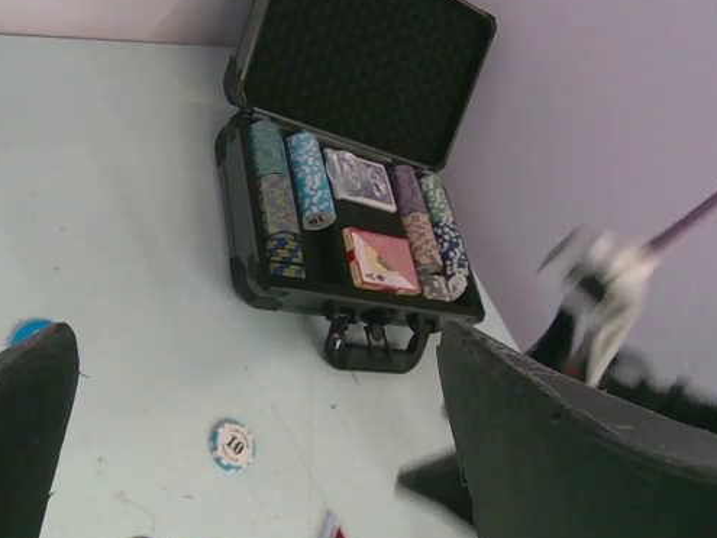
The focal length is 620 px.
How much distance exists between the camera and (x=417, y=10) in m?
0.745

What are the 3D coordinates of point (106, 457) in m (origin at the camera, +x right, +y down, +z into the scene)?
(-0.189, 0.141, 0.444)

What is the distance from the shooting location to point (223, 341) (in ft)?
1.852

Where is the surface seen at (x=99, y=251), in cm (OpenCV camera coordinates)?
(-22.6, -1.5, 51.5)

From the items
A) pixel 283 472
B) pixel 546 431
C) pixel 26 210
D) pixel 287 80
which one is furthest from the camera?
pixel 287 80

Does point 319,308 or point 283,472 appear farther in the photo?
point 319,308

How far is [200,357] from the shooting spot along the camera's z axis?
1.773 ft

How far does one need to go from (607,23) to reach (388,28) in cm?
26.9

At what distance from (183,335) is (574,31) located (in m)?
0.618

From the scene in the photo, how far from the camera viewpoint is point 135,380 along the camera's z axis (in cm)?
48.6

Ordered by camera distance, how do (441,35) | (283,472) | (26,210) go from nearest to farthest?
(26,210) → (283,472) → (441,35)

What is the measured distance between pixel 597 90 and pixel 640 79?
0.049m

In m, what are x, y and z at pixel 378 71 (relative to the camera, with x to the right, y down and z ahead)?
(0.021, -0.234, 0.748)

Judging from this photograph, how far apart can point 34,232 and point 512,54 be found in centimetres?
66.3

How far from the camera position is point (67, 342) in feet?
0.437

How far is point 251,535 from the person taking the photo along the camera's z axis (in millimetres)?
498

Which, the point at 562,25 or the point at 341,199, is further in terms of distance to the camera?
the point at 562,25

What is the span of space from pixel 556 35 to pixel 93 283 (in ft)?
2.146

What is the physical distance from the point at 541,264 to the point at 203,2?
561 mm

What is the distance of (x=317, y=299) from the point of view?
609 millimetres

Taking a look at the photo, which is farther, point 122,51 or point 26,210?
point 122,51

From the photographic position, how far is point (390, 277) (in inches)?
26.62

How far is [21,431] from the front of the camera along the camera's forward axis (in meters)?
0.106
